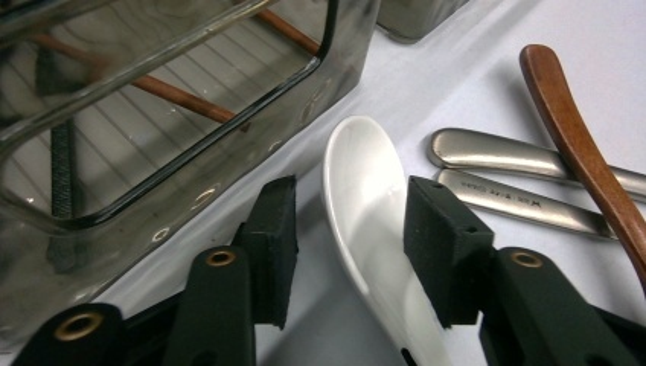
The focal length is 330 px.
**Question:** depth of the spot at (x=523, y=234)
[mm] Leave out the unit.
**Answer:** 121

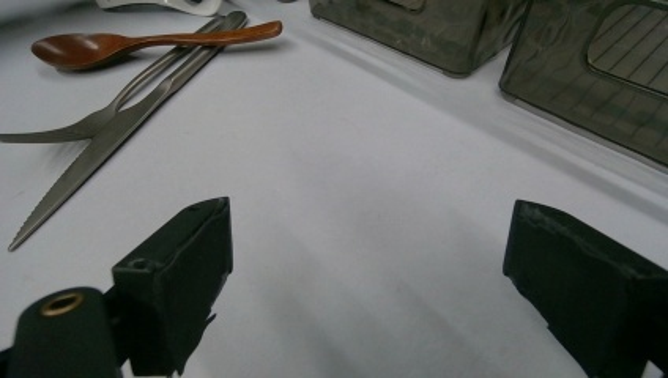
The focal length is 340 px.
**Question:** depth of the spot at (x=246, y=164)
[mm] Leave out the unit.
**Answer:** 179

